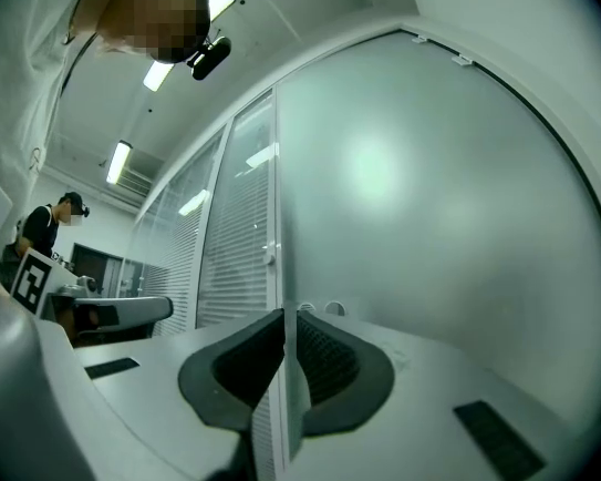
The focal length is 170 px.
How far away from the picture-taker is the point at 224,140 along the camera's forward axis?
936 millimetres

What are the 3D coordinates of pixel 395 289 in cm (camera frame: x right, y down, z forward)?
(17.9, 9.4, 29.3)

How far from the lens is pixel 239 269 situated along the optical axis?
0.52 metres

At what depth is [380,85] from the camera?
0.42m

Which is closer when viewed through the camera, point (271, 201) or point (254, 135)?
point (271, 201)

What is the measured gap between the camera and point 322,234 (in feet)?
1.32

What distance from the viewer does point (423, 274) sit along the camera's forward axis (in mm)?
274

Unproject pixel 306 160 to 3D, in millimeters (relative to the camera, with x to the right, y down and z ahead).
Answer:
(21, -257, 498)

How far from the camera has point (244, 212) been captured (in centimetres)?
58.8

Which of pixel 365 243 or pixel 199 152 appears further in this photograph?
pixel 199 152

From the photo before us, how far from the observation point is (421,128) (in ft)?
1.08

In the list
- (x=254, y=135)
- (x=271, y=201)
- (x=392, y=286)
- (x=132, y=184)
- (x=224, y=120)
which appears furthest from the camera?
(x=132, y=184)

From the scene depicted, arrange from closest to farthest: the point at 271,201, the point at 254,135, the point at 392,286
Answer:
the point at 392,286 < the point at 271,201 < the point at 254,135

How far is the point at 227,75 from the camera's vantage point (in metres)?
1.47

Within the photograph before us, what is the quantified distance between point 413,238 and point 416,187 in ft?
0.37

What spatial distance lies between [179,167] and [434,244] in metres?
2.06

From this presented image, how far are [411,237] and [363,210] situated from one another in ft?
0.39

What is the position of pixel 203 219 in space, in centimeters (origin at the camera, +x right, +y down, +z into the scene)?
(-49.1, -9.8, 75.3)

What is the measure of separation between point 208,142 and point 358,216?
1.44 meters

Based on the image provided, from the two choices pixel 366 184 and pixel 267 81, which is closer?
pixel 366 184

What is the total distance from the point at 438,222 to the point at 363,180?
0.634ft

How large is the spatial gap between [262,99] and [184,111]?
210.4 cm

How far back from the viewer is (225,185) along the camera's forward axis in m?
0.74
